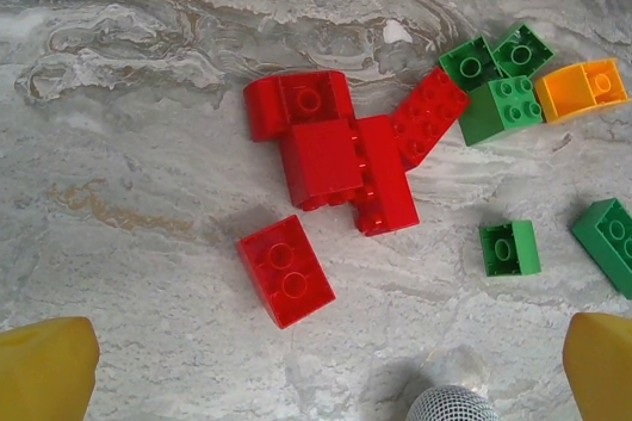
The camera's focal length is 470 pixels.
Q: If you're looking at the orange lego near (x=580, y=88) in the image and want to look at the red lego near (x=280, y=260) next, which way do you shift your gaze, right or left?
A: left
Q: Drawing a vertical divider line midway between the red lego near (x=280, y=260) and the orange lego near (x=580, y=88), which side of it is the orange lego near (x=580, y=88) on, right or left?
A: right
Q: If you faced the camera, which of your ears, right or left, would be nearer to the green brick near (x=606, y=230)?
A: left
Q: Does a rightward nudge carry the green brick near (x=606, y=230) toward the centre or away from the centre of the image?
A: away from the centre
